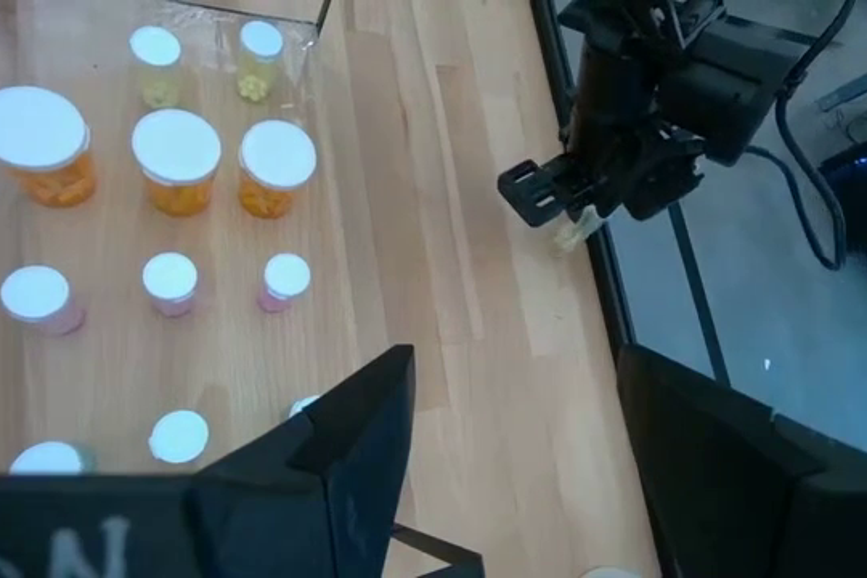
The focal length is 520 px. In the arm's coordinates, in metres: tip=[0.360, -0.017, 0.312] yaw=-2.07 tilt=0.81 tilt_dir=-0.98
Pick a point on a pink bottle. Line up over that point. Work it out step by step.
Pink bottle: at (37, 304)
Going straight down, the gripper lands at: (284, 444)
Gap right in the picture ≈ -0.139 m
Gap up in the picture ≈ 0.058 m
Picture right, in the arm's axes = (cos(yaw), sin(yaw)) = (cos(-2.07), sin(-2.07)) = (-0.479, -0.878)
Picture up, in the arm's axes = (-sin(yaw), cos(yaw)) = (0.878, -0.479)
Move = gap right × picture right + gap up × picture up = -0.139 × (-0.479, -0.878) + 0.058 × (0.878, -0.479) = (0.118, 0.094) m
Target = tip + move = (0.360, -0.017) + (0.118, 0.094) = (0.478, 0.077) m
Length of the move = √(0.118² + 0.094²) = 0.151 m
Lined up before the move (within 0.02 m)? 0.151 ≥ 0.02, so no
